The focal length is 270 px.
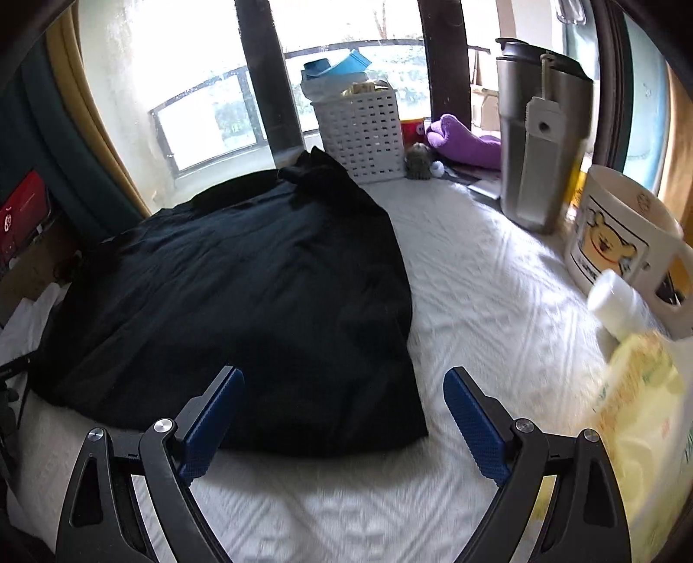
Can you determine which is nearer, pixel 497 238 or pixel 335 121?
pixel 497 238

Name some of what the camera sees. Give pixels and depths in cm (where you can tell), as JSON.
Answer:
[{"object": "tall window", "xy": [332, 21]}, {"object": "white textured table", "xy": [477, 269], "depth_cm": 18.4}]

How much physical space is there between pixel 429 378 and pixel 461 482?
0.197 ft

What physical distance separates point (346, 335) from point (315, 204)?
0.166 m

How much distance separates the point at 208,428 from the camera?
7.7 centimetres

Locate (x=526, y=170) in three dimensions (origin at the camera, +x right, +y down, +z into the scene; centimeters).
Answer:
(14.2, -9.6, 15.7)

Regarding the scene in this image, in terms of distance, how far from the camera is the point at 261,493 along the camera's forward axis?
103 mm

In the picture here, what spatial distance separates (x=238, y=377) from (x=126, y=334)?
0.580 feet

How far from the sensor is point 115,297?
0.796 feet

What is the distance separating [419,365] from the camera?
0.469 feet

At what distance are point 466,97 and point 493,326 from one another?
0.441 m

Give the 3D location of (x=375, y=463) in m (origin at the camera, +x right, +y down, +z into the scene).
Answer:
(0.015, 0.081, 0.109)

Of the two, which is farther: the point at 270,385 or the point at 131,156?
the point at 131,156

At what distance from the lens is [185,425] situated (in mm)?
69

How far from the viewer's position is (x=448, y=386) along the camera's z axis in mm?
106

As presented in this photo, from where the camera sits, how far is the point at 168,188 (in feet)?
1.587

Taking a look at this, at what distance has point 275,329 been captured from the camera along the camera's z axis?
0.527ft

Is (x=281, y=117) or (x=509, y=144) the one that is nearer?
(x=509, y=144)
